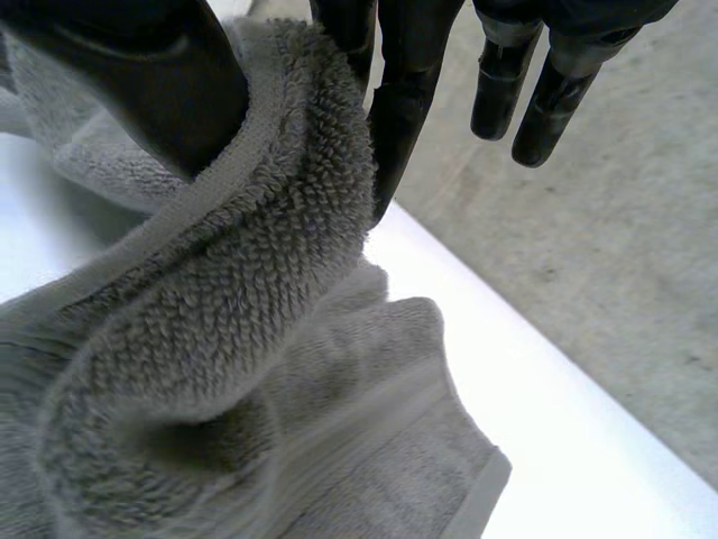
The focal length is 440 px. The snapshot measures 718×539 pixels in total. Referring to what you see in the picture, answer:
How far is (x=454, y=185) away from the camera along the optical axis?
0.71 m

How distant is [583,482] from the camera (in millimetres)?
383

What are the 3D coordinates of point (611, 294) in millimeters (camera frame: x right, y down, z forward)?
(351, 40, 600)

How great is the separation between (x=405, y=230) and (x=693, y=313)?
387 mm

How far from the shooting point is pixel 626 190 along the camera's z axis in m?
0.58

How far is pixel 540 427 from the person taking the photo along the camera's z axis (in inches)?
16.46

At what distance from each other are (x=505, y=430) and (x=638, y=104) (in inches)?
18.34

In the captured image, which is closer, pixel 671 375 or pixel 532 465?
pixel 532 465

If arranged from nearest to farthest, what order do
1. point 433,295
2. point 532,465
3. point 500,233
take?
1. point 532,465
2. point 433,295
3. point 500,233

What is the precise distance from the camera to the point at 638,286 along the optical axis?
58.3 cm

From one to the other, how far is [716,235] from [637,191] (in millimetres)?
101

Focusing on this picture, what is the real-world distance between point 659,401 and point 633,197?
27.2cm

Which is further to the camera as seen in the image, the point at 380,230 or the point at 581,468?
the point at 380,230

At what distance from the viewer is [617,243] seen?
592mm

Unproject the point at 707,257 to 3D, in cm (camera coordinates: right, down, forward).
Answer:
(43.6, -1.0, 54.1)

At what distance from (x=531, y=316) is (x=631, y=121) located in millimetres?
294

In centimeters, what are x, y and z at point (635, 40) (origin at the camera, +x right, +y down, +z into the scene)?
(36.4, -29.1, 56.7)

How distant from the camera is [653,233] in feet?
1.87

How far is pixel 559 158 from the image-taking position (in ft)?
2.05

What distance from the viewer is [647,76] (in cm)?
56.2

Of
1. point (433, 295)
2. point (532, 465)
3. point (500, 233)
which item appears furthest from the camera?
point (500, 233)

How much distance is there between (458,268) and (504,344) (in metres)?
0.16
